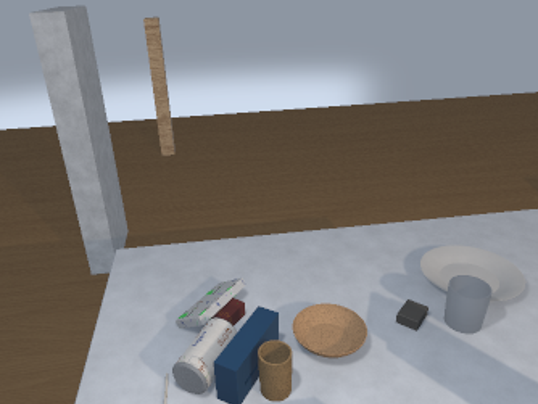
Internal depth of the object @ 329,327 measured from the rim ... 1.1 inches
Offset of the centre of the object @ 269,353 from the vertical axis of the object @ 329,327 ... 5.8 inches
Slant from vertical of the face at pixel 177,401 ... 90 deg
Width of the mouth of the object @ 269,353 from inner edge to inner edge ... 1.9 inches
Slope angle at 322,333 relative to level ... 0 deg
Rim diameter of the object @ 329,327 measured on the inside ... 5.2 inches
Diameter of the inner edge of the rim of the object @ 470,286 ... 2.7 inches
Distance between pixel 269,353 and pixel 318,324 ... 6.4 inches
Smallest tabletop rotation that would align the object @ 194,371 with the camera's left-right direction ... 67 deg
